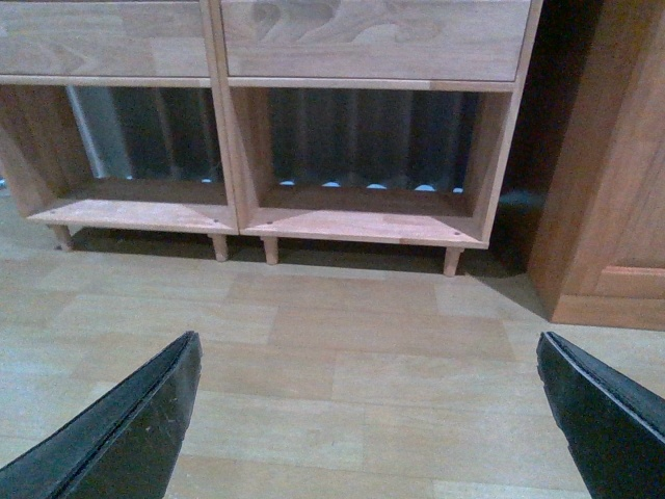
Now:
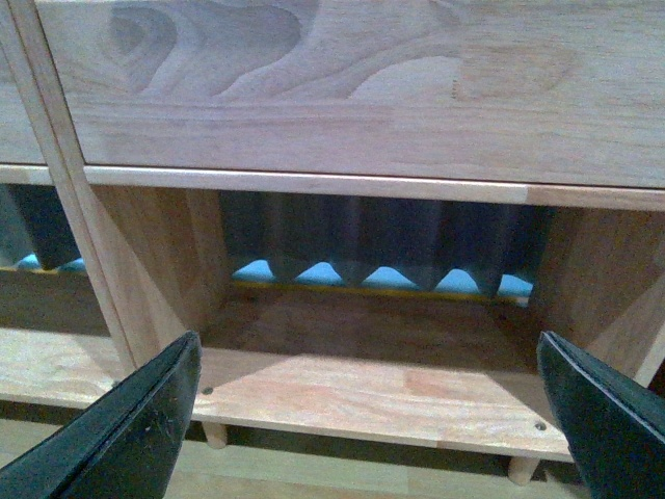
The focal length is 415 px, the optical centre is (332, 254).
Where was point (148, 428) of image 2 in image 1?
on the gripper
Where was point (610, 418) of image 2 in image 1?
on the gripper
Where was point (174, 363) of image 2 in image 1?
on the gripper
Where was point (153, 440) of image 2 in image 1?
on the gripper
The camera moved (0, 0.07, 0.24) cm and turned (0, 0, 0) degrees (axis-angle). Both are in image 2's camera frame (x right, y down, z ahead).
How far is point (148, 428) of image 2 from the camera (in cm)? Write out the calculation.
In image 1: it moves with the camera, so can't triangulate
Estimated depth ≈ 7.7 cm
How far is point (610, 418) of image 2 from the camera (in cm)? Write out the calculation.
In image 1: it moves with the camera, so can't triangulate
Estimated depth ≈ 7.8 cm
